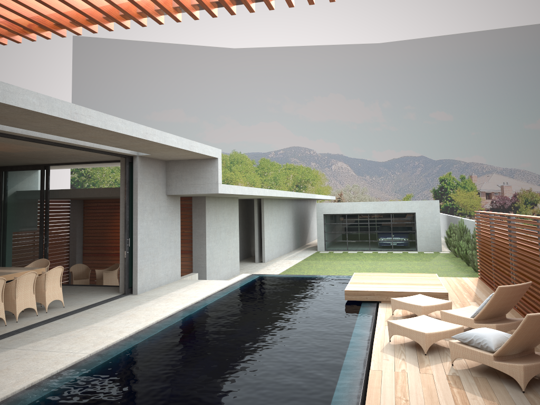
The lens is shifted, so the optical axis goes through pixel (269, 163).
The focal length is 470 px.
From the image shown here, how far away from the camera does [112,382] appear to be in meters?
5.44

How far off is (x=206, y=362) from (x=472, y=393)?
10.4 ft

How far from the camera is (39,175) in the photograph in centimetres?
1276

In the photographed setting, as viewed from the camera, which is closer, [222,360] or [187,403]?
[187,403]

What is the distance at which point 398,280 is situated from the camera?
415 inches

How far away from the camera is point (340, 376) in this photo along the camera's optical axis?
5450 mm

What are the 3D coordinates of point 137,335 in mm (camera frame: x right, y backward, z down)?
(-2105, -7425, 2736)

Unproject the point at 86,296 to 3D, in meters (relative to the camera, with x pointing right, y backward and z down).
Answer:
(-4.19, -10.64, 3.04)

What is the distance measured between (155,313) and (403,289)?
16.2 feet

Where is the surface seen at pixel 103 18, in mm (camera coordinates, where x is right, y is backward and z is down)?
(-972, -2723, -845)

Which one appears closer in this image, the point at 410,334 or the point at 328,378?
the point at 328,378

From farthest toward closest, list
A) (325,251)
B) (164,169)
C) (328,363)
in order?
(325,251) > (164,169) > (328,363)

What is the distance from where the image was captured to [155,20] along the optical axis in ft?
8.77

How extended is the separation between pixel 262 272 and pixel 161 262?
6892mm

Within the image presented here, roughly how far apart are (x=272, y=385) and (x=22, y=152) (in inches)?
303

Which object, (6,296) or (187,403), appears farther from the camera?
(6,296)

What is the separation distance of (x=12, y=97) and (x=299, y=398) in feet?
15.6

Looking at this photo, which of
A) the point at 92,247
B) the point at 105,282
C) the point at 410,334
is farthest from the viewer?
the point at 92,247

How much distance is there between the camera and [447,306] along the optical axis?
797 cm

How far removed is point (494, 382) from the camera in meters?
5.15

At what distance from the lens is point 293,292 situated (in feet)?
35.4

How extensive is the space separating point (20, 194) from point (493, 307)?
1191cm

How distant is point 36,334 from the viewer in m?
7.58
